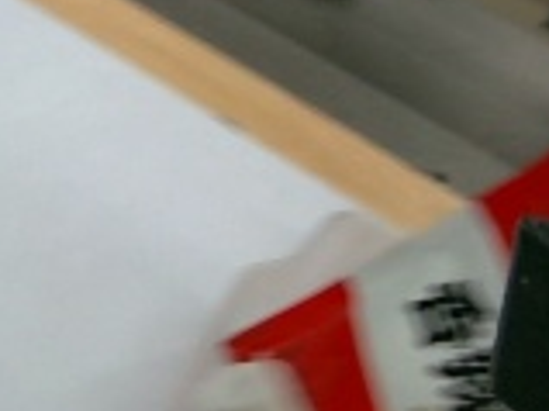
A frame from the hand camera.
viewer distance to the spot at pixel 333,174 (centimetres)	50.4
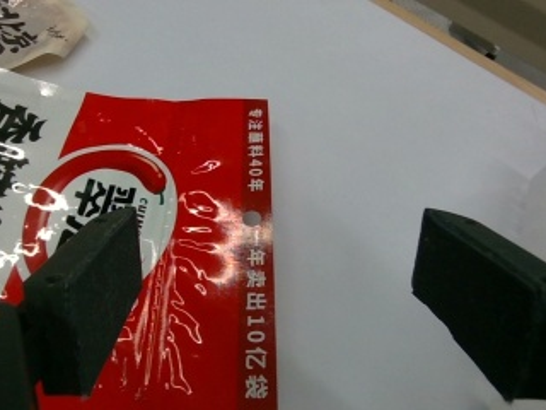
viewer distance to the spot at pixel 19,111 (centimetres)	17.1
